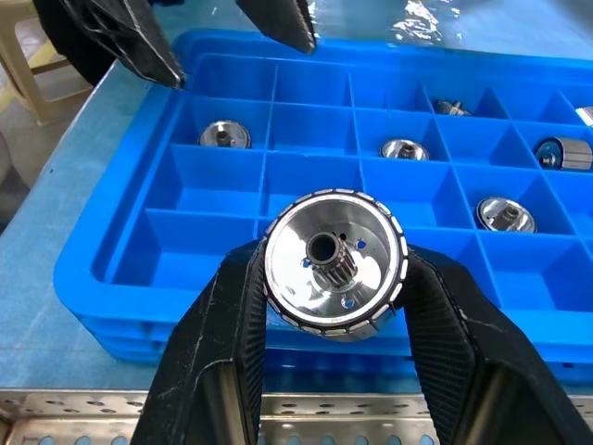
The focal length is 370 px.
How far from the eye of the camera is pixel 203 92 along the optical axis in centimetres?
24.1

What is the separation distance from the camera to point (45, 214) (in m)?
0.212

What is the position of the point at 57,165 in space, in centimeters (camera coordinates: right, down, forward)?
(-15.2, -3.7, 23.9)

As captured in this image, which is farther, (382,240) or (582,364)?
(582,364)

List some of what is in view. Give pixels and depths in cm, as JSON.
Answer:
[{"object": "metal roller", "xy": [334, 263], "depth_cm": 8.4}]

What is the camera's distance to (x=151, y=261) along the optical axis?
169mm

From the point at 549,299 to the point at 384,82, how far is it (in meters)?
0.167

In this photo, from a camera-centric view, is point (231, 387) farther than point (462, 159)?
No

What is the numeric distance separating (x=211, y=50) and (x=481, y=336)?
9.41 inches

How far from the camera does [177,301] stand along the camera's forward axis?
0.119m

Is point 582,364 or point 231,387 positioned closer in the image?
point 231,387

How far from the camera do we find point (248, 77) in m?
0.251

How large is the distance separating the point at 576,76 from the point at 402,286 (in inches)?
10.17

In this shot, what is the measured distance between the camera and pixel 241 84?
25.5cm

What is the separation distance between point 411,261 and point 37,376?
16.2 cm

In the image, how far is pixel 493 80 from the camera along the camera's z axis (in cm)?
24.9

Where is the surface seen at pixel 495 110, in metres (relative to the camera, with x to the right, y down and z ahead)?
(0.141, -0.075, 0.247)

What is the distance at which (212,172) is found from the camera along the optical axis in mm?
201
